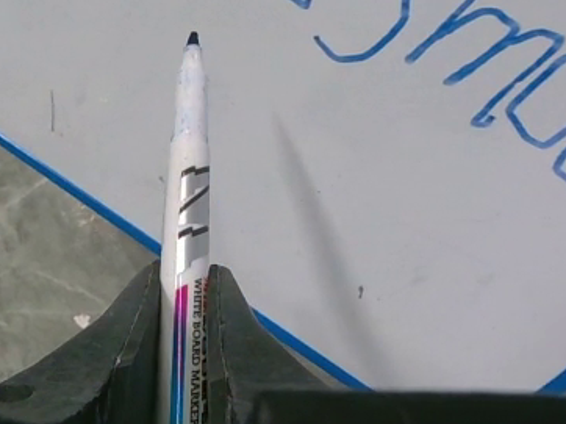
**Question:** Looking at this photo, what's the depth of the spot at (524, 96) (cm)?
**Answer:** 17.4 cm.

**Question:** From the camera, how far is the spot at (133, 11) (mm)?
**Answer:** 202 mm.

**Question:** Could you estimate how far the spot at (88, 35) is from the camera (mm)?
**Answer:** 212 mm.

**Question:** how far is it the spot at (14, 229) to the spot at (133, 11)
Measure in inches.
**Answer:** 8.4 in.

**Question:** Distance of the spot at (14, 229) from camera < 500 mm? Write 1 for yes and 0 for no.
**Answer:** 1

